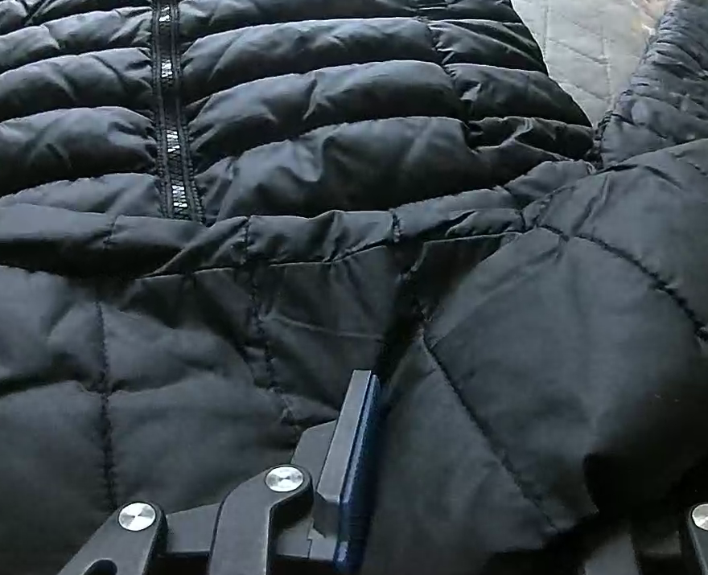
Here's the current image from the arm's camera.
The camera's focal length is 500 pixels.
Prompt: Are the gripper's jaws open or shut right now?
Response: The gripper is open.

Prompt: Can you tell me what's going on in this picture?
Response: A robot gripper is reaching over dark, padded quilted clothing with a zip, and a pale quilted surface shows in the background.

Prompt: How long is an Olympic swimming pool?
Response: 50 metres

Prompt: Along the viewing direction, how far away is the spot at column 124, row 151? In cm, please.
Response: 20 cm

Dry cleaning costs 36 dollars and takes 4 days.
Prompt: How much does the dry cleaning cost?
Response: 36 dollars

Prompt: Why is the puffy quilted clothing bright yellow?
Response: It isn't yellow; it's black.

Prompt: Does the gap between the lens and the spot at column 321, row 515 exceed 4 cm?
Response: yes

Prompt: I want to know how far the black quilted puffer jacket @ column 232, row 117 is from the camera. In cm, please.
Response: 21 cm

